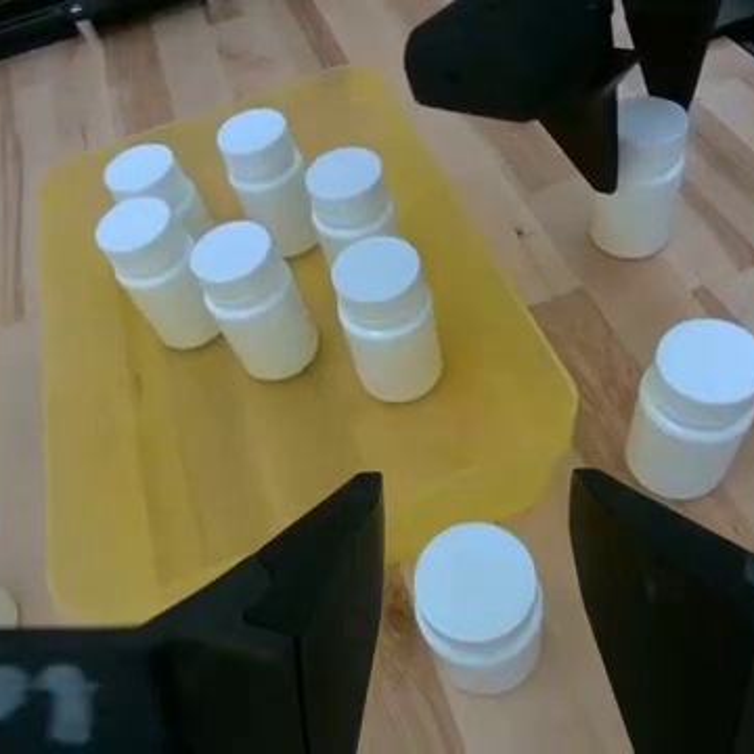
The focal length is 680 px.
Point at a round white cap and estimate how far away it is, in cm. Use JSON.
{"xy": [474, 579], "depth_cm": 19.4}
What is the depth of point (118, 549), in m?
0.267
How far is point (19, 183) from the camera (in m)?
0.462
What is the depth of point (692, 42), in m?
0.287
